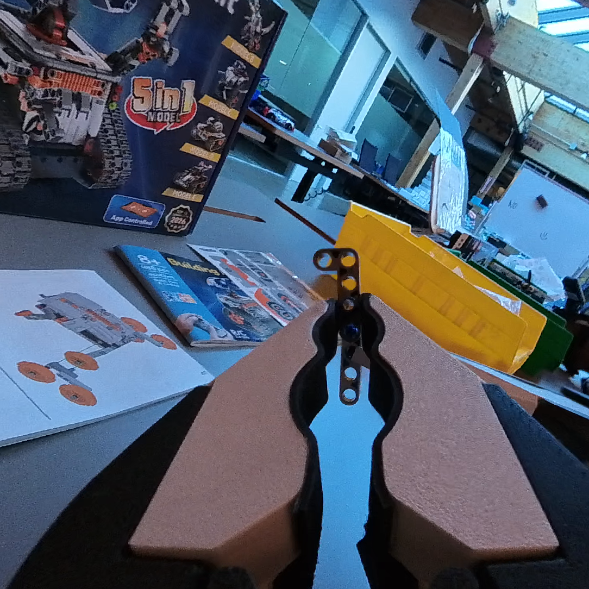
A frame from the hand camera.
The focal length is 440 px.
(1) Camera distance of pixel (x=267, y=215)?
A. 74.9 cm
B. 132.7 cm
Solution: A.
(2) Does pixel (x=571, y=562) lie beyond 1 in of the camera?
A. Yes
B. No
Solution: A.
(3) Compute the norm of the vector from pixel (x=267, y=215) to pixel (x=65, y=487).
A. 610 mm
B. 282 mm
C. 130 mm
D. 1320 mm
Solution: A.
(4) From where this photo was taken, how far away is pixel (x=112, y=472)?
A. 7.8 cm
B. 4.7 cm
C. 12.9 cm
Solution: A.
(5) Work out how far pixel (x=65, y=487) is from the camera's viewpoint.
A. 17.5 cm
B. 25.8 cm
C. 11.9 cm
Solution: A.
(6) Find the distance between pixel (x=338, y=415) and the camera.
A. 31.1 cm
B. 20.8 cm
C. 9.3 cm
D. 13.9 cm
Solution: A.
